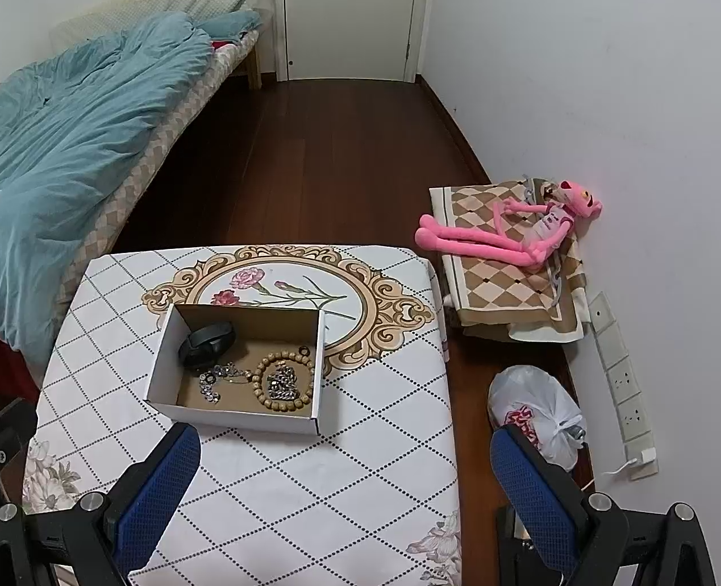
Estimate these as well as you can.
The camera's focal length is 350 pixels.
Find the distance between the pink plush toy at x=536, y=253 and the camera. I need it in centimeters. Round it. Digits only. 70
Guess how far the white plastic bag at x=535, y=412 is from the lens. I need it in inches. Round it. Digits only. 26
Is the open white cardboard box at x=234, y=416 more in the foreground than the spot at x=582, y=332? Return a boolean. True
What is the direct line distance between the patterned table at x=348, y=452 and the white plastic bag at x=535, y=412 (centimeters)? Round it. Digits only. 51
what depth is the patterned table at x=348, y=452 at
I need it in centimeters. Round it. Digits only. 34
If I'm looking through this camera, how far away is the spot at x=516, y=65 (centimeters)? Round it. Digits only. 94
